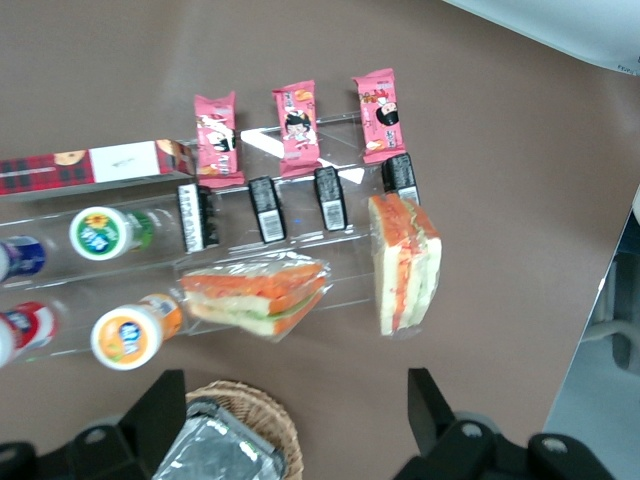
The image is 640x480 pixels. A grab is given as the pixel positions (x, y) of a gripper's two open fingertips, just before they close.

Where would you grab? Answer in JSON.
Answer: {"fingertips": [[309, 223], [350, 181]]}

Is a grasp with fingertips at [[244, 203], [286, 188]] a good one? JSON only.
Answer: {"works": true}

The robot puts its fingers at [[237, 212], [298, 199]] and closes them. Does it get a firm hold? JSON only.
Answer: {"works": true}

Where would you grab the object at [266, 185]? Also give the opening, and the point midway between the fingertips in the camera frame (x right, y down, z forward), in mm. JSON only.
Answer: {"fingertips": [[248, 217], [291, 206]], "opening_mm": 51, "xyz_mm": [-64, -33, 451]}

